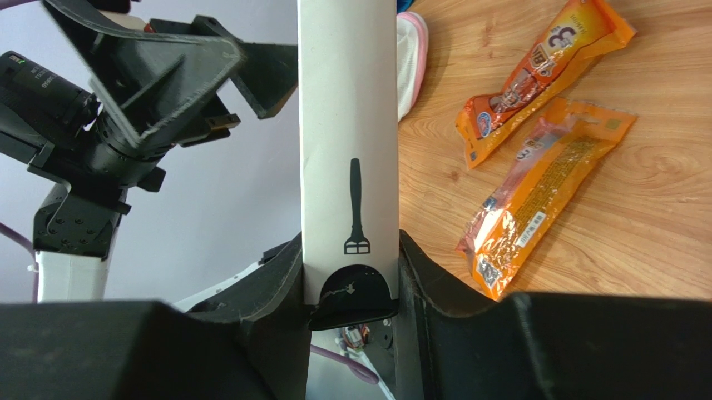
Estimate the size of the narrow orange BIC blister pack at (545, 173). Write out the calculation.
Real size ≈ 17.3 cm
Edges: (471, 270), (597, 106)
Size in pixels = √((597 − 471)² + (270 − 106)²) = 207 px
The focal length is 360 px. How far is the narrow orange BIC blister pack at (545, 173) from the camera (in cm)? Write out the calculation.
Distance = focal length × real size ÷ size in pixels = 360 × 17.3 ÷ 207 = 30.1 cm
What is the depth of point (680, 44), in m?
0.245
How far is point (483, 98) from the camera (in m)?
0.368
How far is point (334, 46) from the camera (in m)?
0.110
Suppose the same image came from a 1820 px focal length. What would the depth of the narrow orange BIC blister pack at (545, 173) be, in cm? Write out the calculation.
Distance = focal length × real size ÷ size in pixels = 1820 × 17.3 ÷ 207 = 152.1 cm
